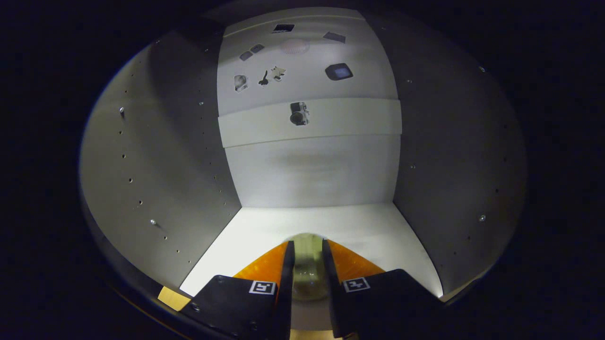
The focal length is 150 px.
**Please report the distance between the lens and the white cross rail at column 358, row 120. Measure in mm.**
240

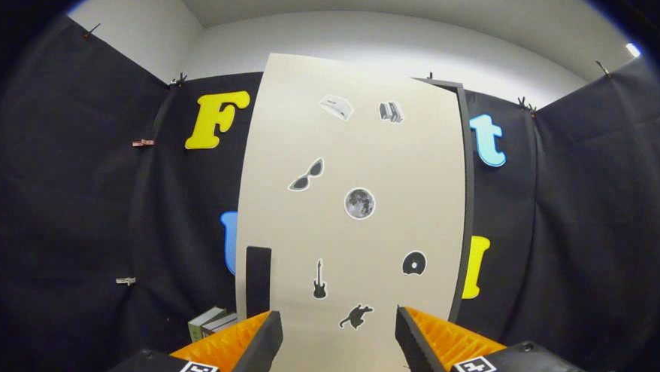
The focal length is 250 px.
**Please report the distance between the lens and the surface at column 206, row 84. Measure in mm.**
1035

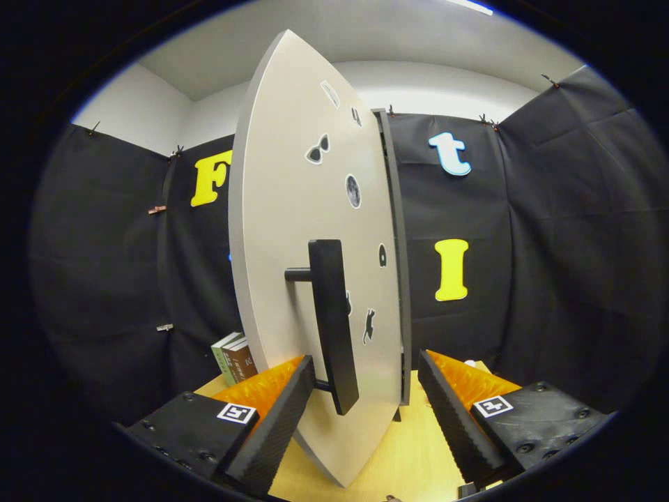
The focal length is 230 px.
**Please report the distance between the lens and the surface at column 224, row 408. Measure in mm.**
67

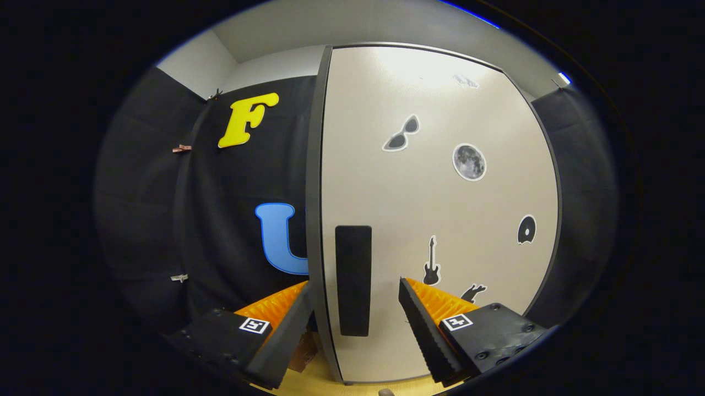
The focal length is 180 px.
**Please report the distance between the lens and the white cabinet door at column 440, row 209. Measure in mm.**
165

